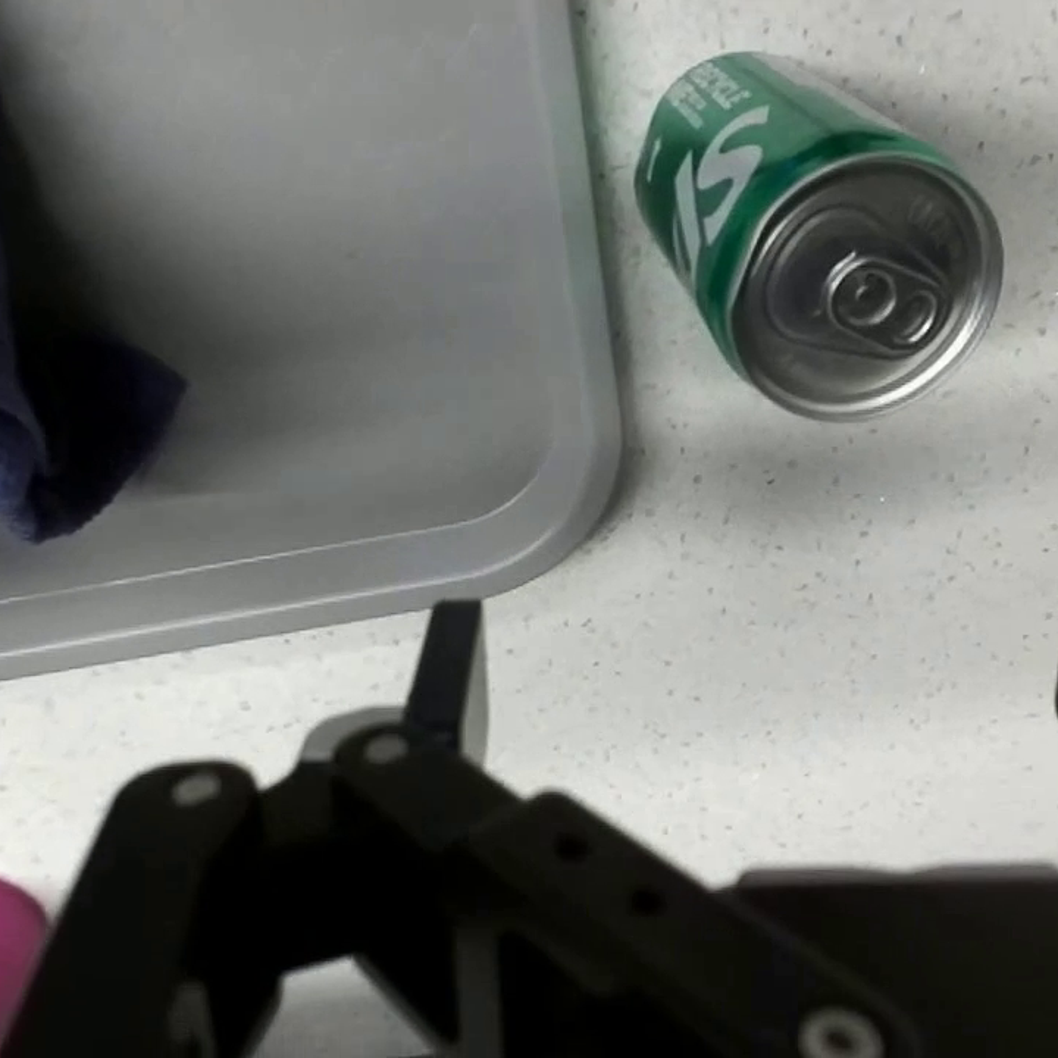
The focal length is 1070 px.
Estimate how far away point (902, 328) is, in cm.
21.0
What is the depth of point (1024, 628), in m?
0.393
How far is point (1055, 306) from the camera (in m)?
0.325
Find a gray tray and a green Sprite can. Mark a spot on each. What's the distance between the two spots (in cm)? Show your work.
Gray tray: at (310, 159), depth ~ 28.0 cm
Green Sprite can: at (828, 232), depth ~ 19.8 cm
Difference in the image plane ~ 12.2 cm
Depth difference = 28.0 - 19.8 = 8.2 cm
Distance = sqrt(difference in the image plane**2 + depth difference**2) = sqrt(12.2**2 + 8.2**2) = 14.7 cm
